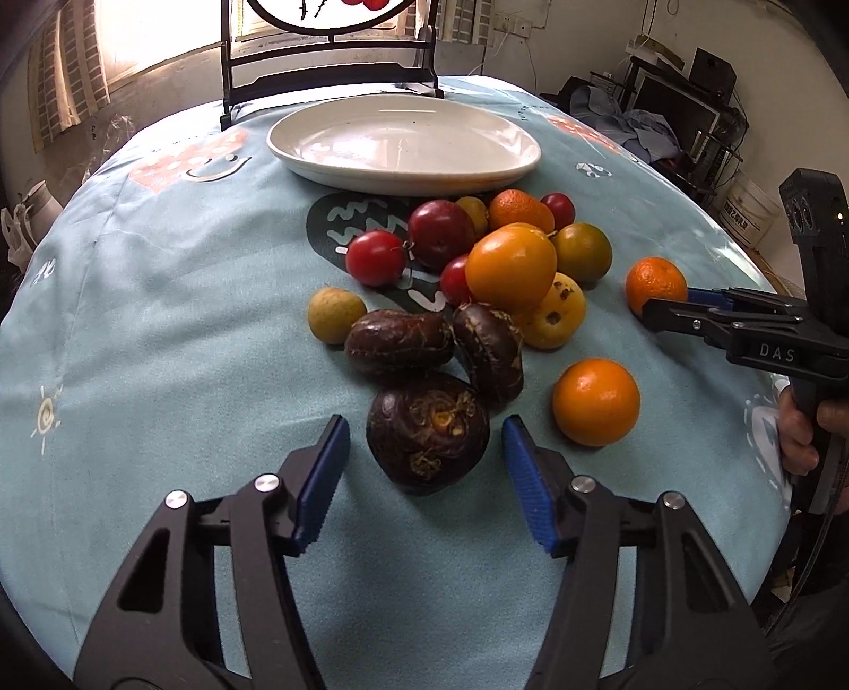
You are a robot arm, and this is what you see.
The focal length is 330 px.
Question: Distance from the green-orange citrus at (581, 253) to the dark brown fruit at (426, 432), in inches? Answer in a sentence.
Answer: In the real scene, the dark brown fruit at (426, 432) and the green-orange citrus at (581, 253) are separated by 6 in, point to point.

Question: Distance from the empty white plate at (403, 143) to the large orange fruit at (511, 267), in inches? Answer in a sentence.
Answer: In the real scene, the large orange fruit at (511, 267) and the empty white plate at (403, 143) are separated by 10 in, point to point.

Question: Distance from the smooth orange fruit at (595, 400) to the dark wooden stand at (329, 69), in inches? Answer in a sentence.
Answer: In the real scene, the dark wooden stand at (329, 69) and the smooth orange fruit at (595, 400) are separated by 23 in, point to point.

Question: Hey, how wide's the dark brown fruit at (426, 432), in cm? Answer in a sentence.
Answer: The span of the dark brown fruit at (426, 432) from edge to edge is 4 cm.

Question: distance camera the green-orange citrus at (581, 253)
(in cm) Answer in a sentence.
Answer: The camera sees the green-orange citrus at (581, 253) at a depth of 18 cm.

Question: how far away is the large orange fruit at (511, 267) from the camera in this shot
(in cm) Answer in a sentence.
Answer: Seen from the camera, the large orange fruit at (511, 267) lies at a depth of 12 cm.

